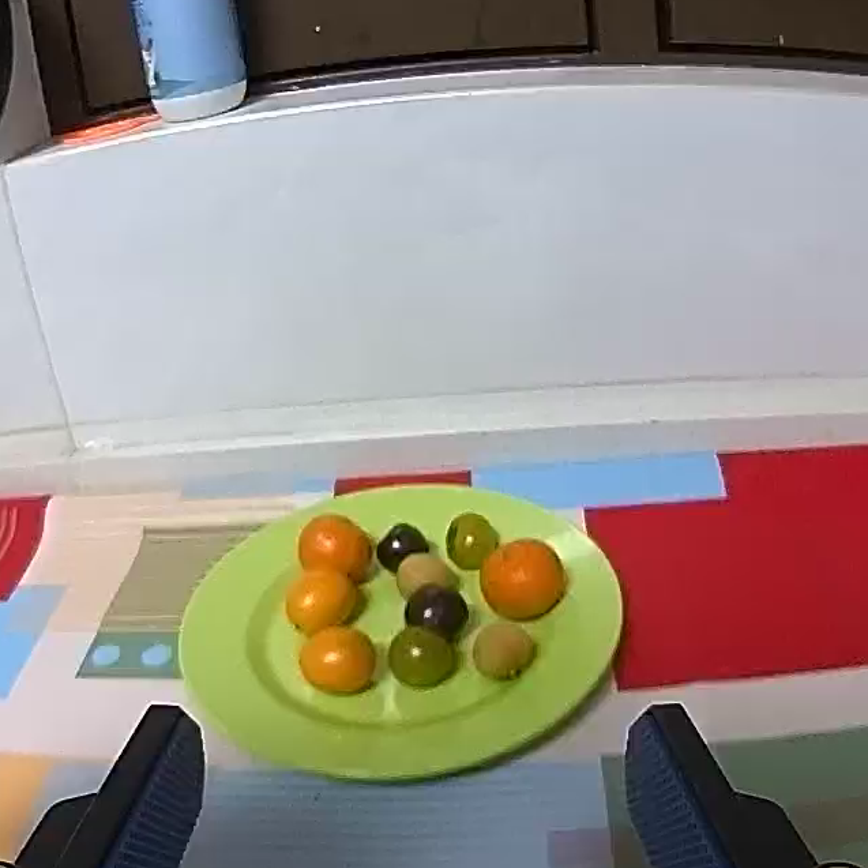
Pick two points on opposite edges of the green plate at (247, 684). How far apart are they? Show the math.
Physical span ≈ 21.7 cm
Edges: (180, 632), (619, 632)
Span in the image = 619 − 180 = 439 px
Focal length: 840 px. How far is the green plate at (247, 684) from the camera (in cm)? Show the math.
Depth = focal length × physical span ÷ span in the image = 840 × 21.7 ÷ 439 = 41.5 cm
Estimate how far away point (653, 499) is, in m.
0.493
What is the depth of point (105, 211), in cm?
46.6
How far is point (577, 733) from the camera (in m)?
0.354
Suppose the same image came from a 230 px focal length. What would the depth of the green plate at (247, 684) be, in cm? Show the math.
Depth = focal length × physical span ÷ span in the image = 230 × 21.7 ÷ 439 = 11.4 cm
